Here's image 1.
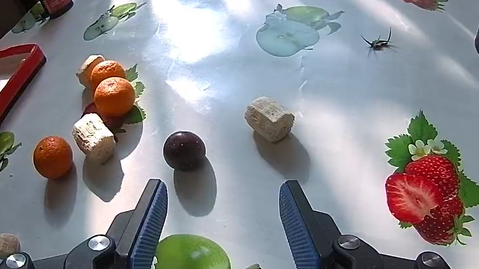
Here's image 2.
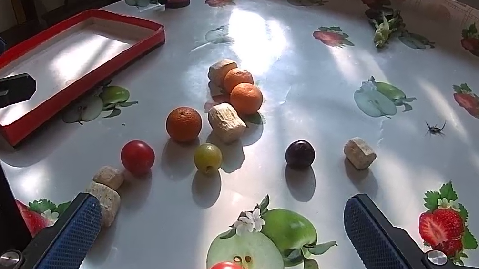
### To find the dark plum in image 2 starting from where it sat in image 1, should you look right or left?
right

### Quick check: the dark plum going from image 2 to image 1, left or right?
left

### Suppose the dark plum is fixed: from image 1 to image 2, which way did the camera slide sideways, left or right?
left

